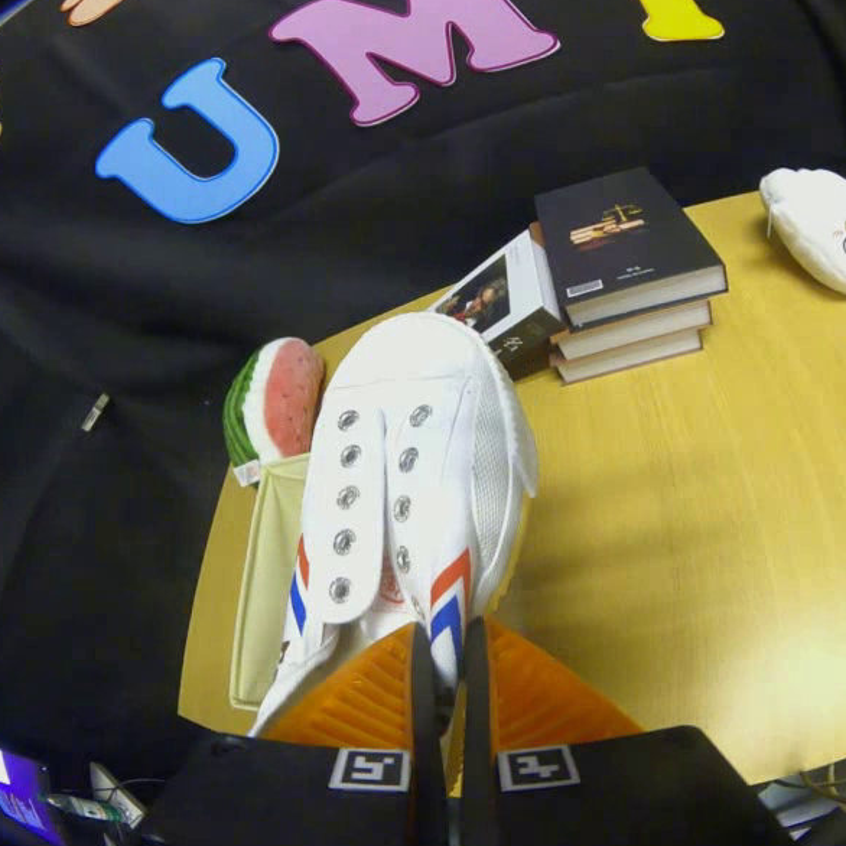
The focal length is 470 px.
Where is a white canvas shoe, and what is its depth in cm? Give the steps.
Pixel: (425, 451)
Edges: (302, 515), (512, 559)
Apparent size = √((512 - 302)² + (559 - 515)²) = 215 px
True size ≈ 7.0 cm
Depth = focal length · true size / apparent size = 470 · 7.0 / 215 = 15.3 cm
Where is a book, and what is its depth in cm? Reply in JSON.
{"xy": [631, 253], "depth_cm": 43.3}
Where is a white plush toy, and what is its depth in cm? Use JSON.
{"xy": [829, 227], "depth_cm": 34.0}
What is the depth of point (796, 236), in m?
0.38
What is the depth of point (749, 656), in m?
0.28
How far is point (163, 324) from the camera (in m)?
0.90
